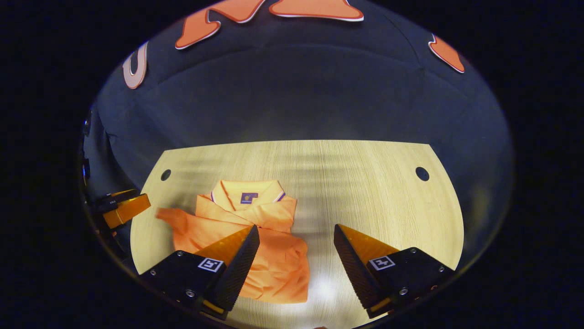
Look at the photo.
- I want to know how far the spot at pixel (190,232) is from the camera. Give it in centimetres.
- About 24.5 cm
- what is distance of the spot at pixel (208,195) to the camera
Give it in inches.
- About 13.0 in
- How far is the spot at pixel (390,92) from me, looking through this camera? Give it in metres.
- About 0.221 m
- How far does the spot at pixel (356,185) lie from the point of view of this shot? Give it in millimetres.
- About 317 mm
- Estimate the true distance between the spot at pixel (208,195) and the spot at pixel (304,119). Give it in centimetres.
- About 33.1 cm
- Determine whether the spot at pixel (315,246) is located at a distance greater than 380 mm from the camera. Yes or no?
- No
